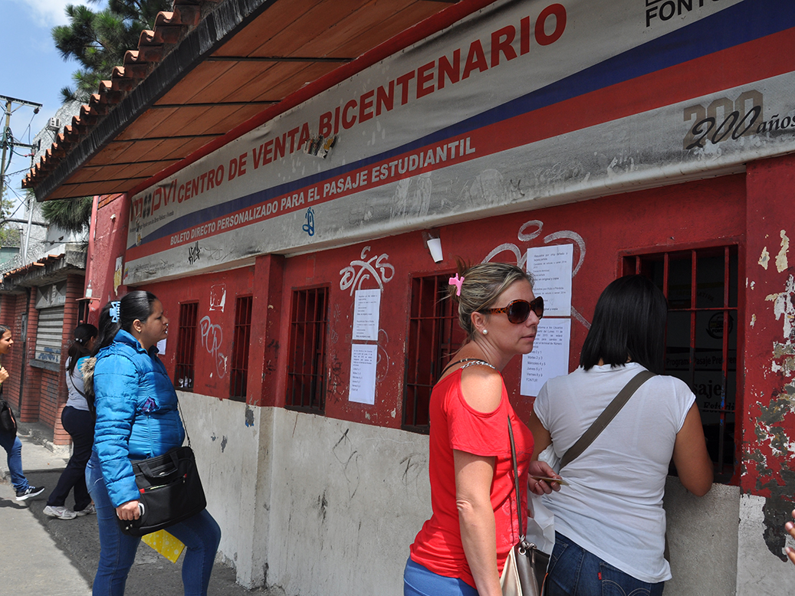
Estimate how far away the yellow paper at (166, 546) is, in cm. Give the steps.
Endpoints: (143, 536), (177, 560)
True size ≈ 24.1 cm
Size in pixels = √((177 - 143)² + (560 - 536)²) = 42 px
Focal length ≈ 620 px
Depth = focal length × true size / size in pixels = 620 × 24.1 / 42 = 355.8 cm
